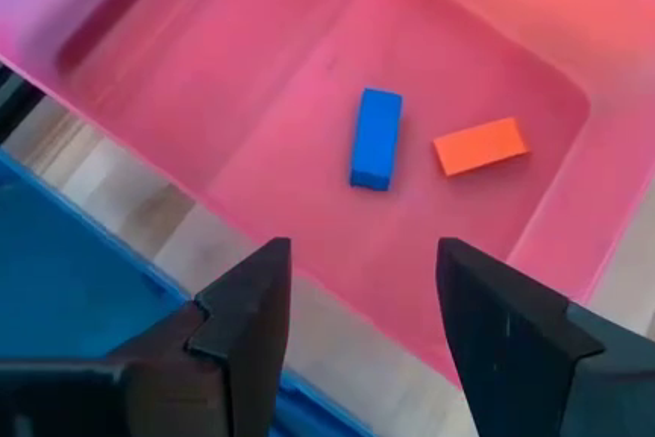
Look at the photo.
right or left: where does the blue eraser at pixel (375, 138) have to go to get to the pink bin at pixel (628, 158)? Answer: right
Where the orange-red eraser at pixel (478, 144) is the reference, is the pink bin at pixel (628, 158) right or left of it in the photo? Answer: right
